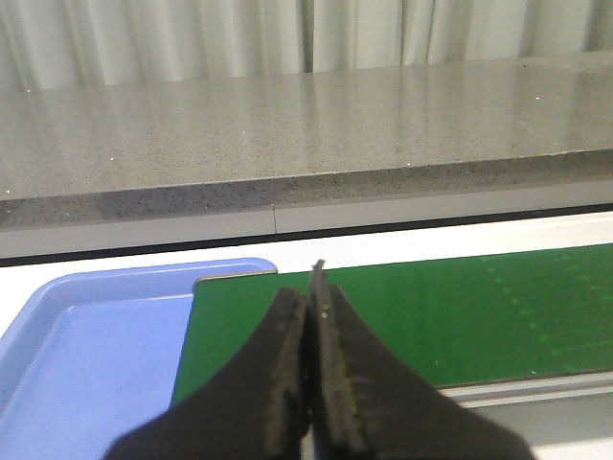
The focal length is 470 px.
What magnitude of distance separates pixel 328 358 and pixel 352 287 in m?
0.339

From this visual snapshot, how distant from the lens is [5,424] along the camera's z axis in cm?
38.1

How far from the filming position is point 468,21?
114.8 cm

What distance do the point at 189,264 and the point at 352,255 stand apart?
7.73 inches

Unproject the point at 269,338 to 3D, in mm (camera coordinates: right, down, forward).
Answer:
(-7, 23, 86)

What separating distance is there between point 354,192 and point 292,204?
3.19 inches

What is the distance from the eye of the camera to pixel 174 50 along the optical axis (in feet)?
3.578

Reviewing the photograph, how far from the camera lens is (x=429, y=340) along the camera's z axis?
1.156 feet

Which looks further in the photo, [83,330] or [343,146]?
[343,146]

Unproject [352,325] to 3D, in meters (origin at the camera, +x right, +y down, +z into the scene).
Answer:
(0.009, 0.022, 0.090)

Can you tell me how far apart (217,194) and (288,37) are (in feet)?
2.132

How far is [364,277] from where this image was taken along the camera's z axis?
1.398 ft

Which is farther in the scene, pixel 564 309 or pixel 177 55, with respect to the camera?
pixel 177 55

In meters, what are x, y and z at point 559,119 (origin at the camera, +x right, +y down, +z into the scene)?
(0.381, -0.138, 0.719)

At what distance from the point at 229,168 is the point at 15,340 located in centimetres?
29.9

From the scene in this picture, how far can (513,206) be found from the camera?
0.631 metres

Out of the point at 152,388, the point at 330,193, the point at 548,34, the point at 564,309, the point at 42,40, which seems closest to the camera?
the point at 564,309

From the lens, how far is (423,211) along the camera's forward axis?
0.623 meters

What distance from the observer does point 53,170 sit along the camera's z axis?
2.095 ft

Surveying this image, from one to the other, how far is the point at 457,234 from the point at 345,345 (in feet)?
1.856

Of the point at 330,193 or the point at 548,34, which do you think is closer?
the point at 330,193

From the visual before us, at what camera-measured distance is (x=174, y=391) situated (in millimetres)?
325

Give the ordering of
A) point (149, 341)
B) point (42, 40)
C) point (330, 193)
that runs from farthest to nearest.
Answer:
point (42, 40)
point (330, 193)
point (149, 341)
